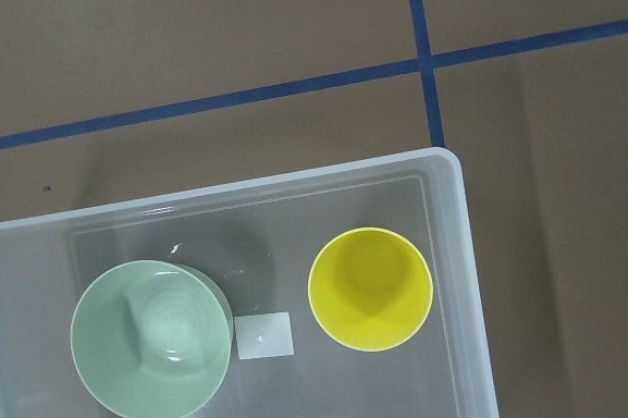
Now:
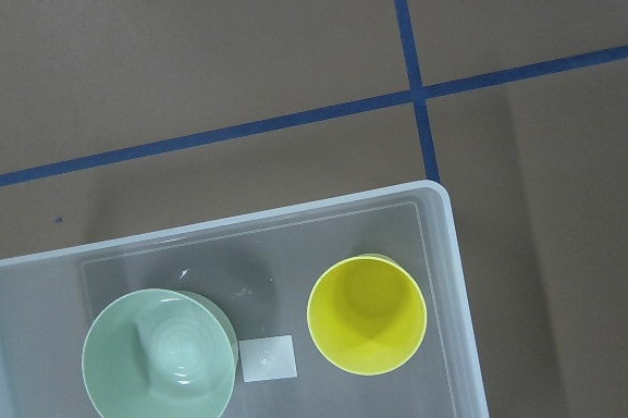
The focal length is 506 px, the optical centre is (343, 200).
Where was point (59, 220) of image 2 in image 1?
[47, 188]
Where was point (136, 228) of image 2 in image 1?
[129, 198]
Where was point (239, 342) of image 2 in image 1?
[235, 318]
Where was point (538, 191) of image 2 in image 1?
[547, 166]
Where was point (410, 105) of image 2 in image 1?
[418, 74]
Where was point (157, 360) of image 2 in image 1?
[148, 336]
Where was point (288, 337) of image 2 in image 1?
[286, 314]
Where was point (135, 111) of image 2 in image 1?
[129, 75]
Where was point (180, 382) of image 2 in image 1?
[172, 359]
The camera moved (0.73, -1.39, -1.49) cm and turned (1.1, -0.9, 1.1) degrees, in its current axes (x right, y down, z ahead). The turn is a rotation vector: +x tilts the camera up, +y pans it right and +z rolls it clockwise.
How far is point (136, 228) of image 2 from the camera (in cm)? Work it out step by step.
In image 1: (129, 198)
Lens distortion: small
Corrected for the turn = (129, 198) rotated by (-1.1, 0.9, -1.1) degrees = (138, 212)
Disparity in y = 212 - 228 = -16 px
Pixels from centre = 212 - 200 = 12 px
Depth = (focal length * move down - pixels from centre * move ahead) / disparity = (506 * (-1.39) - 12 * (-1.49)) / (-16) = (-703.34 - (-17.88)) / (-16) = -685.46 / (-16) = 42.8 cm
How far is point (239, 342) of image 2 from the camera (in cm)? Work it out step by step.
In image 1: (235, 318)
Lens distortion: small
Corrected for the turn = (235, 318) rotated by (-1.1, 0.9, -1.1) degrees = (245, 330)
Disparity in y = 330 - 342 = -12 px
Pixels from centre = 330 - 200 = 130 px
Depth = (focal length * move down - pixels from centre * move ahead) / disparity = (506 * (-1.39) - 130 * (-1.49)) / (-12) = (-703.34 - (-193.7)) / (-12) = -509.64 / (-12) = 42.5 cm
